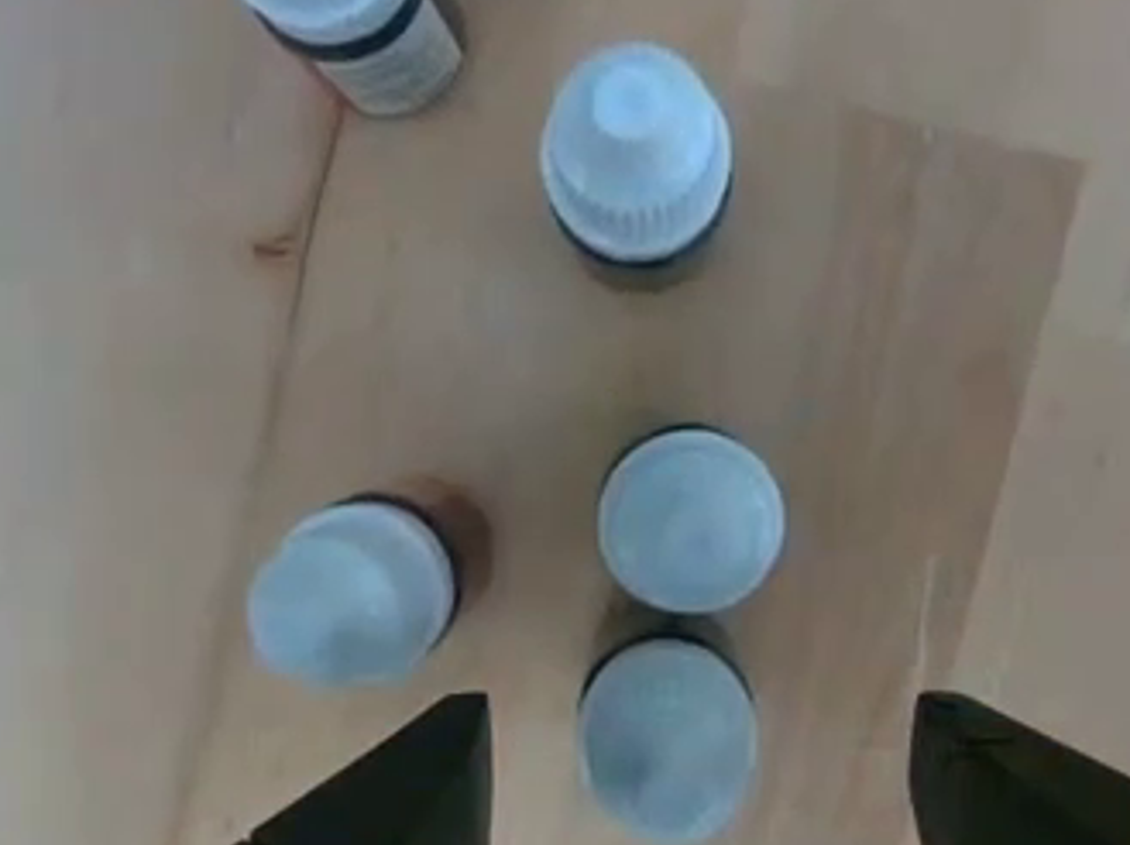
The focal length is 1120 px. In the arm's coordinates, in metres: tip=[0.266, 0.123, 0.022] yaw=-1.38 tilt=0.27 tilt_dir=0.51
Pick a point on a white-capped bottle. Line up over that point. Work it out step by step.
White-capped bottle: pixel (386, 42)
Spot straight below the gripper: (727, 761)
Error right in the picture ~ -0.035 m
Error up in the picture ~ 0.071 m
Picture right, in the arm's axes = (cos(yaw), sin(yaw)) = (cos(-1.38), sin(-1.38)) = (0.190, -0.982)
Picture up, in the arm's axes = (-sin(yaw), cos(yaw)) = (0.982, 0.190)
Move = error right * picture right + error up * picture up = -0.035 * (0.190, -0.982) + 0.071 * (0.982, 0.190) = (0.063, 0.048) m
Target = tip + move = (0.266, 0.123) + (0.063, 0.048) = (0.329, 0.171) m
Length of the move = sqrt(0.063**2 + 0.048**2) = 0.079 m
Already lined up (within 0.02 m)? 0.079 >= 0.02, so no
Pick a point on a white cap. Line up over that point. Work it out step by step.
White cap: pixel (637, 139)
Spot straight below the gripper: (727, 761)
Error right in the picture ~ -0.009 m
Error up in the picture ~ 0.056 m
Picture right, in the arm's axes = (cos(yaw), sin(yaw)) = (cos(-1.38), sin(-1.38)) = (0.190, -0.982)
Picture up, in the arm's axes = (-sin(yaw), cos(yaw)) = (0.982, 0.190)
Move = error right * picture right + error up * picture up = -0.009 * (0.190, -0.982) + 0.056 * (0.982, 0.190) = (0.053, 0.019) m
Target = tip + move = (0.266, 0.123) + (0.053, 0.019) = (0.319, 0.142) m
Length of the move = sqrt(0.053**2 + 0.019**2) = 0.056 m
Already lined up (within 0.02 m)? 0.056 >= 0.02, so no
